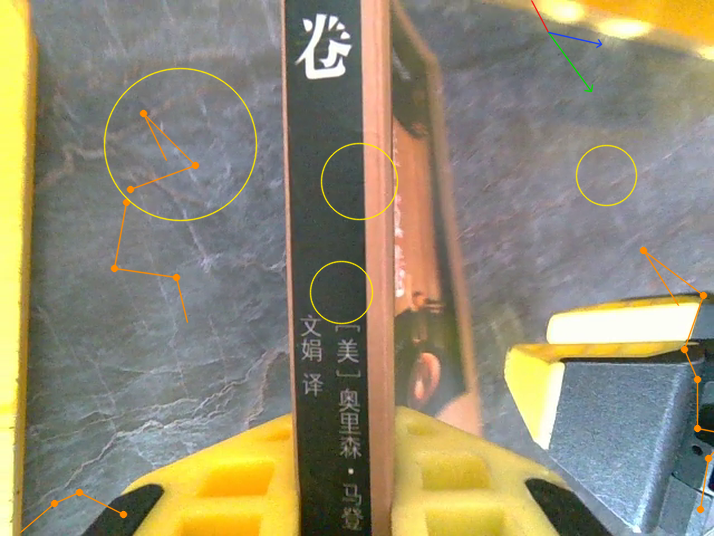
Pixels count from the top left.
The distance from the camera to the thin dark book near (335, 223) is 59mm.
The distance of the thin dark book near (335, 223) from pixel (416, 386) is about 148mm.
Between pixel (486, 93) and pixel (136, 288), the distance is 189mm.
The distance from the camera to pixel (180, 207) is 151mm.
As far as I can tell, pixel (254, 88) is 167mm from the camera.
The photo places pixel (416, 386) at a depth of 192mm.
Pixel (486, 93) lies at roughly 224mm from the camera.
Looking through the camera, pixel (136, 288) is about 143mm away.
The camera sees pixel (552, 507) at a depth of 56mm.
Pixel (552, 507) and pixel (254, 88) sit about 162mm from each other.
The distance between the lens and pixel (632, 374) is 133mm.
